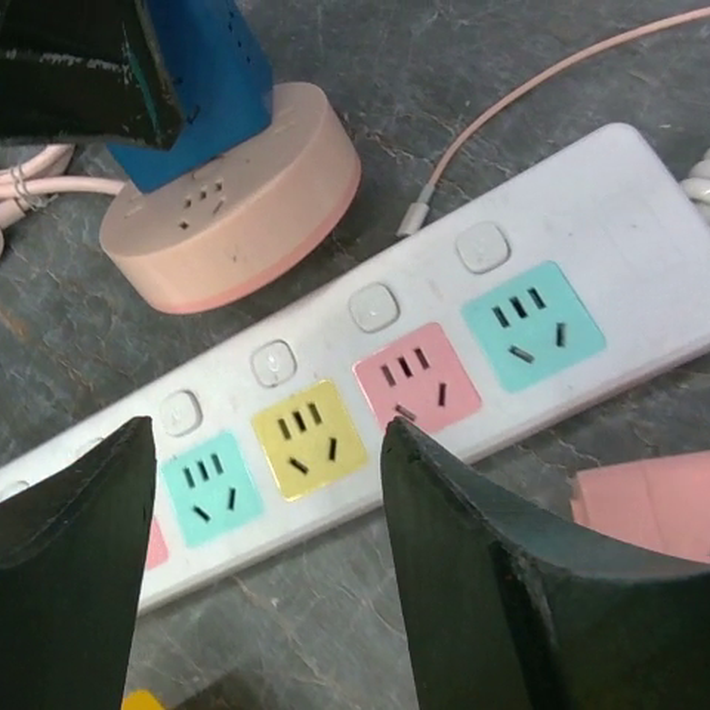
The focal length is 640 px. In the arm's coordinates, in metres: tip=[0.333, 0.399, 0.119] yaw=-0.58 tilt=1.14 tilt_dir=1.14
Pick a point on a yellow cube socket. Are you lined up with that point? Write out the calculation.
Yellow cube socket: at (306, 432)
Going straight down, the gripper lands at: (340, 453)
Error right in the image ≈ -0.012 m
Error up in the image ≈ 0.008 m
Image right, in the arm's axes = (cos(yaw), sin(yaw)) = (cos(-0.58), sin(-0.58)) = (0.836, -0.548)
Image up, in the arm's axes = (-sin(yaw), cos(yaw)) = (0.548, 0.836)
Move = error right * image right + error up * image up = -0.012 * (0.836, -0.548) + 0.008 * (0.548, 0.836) = (-0.006, 0.013) m
New position = tip + move = (0.333, 0.399) + (-0.006, 0.013) = (0.327, 0.412) m
Length of the move = sqrt((-0.006)^2 + 0.013^2) = 0.014 m
Lined up (within 0.02 m)? 0.014 < 0.02, so yes
